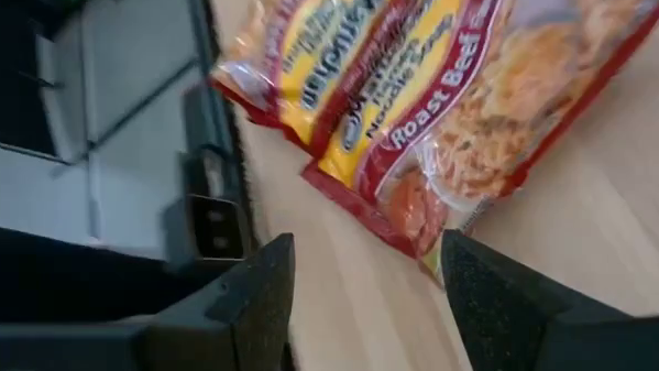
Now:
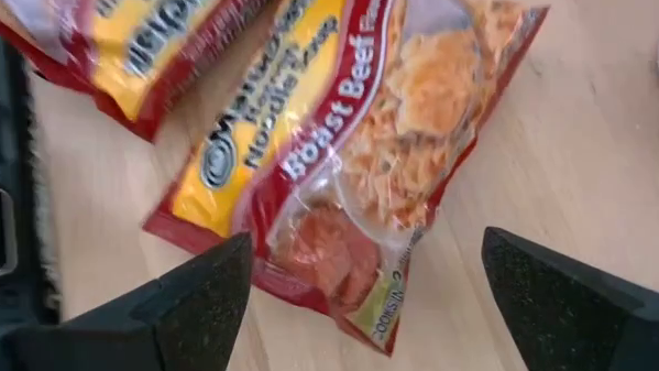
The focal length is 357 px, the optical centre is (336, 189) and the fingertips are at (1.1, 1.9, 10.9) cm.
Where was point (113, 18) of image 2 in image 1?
[293, 72]
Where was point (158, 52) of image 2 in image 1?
[322, 91]
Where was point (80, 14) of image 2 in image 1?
[273, 75]
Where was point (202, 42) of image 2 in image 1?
[353, 76]
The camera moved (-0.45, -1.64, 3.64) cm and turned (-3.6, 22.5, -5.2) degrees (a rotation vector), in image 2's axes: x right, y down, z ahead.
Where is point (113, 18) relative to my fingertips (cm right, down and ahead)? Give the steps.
Same point in image 1: (293, 72)
Lens distortion: small, but there's too little parallax to triangulate reliably
Estimated depth ~ 15.0 cm
Right of the camera ~ -9.5 cm
Down from the camera ~ -7.3 cm
Offset = (right, down, depth) - fingertips = (-9.5, -7.3, 15.0) - (1.1, 1.9, 10.9) = (-10.6, -9.2, 4.1) cm
If I closed now, would that point be between the fingertips? no
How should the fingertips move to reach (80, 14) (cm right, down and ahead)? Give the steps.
Same point in image 1: (273, 75)
Lens distortion: small, but there's too little parallax to triangulate reliably
Estimated depth ~ 15.2 cm
Right of the camera = (x - centre x) * depth / focal length = (80 - 336) * 15.2 / 357 = -10.9 cm
Down from the camera = (y - centre y) * depth / focal length = (14 - 189) * 15.2 / 357 = -7.5 cm
Offset = (right, down, depth) - fingertips = (-10.9, -7.5, 15.2) - (1.1, 1.9, 10.9) = (-12.0, -9.4, 4.3) cm
If I closed now, would that point be between the fingertips? no
